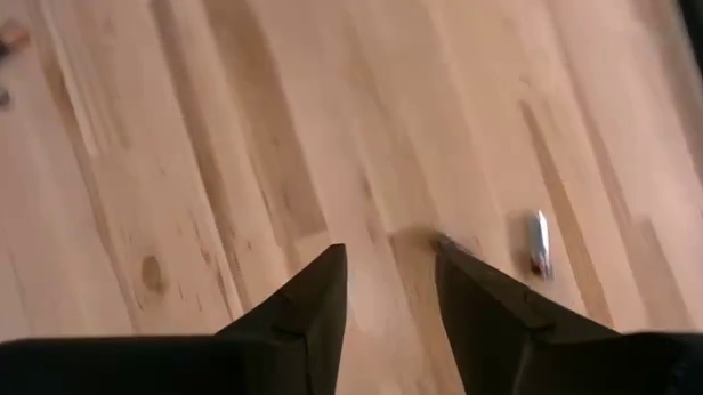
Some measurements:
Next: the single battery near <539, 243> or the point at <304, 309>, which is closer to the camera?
The point at <304, 309>

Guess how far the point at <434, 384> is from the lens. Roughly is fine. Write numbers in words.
Thirty centimetres

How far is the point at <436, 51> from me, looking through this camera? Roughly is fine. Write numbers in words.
Thirty centimetres

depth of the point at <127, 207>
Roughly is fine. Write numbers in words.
Thirty-two centimetres

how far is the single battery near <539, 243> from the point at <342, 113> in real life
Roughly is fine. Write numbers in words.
Nineteen centimetres

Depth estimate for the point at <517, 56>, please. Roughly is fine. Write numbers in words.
Thirty centimetres

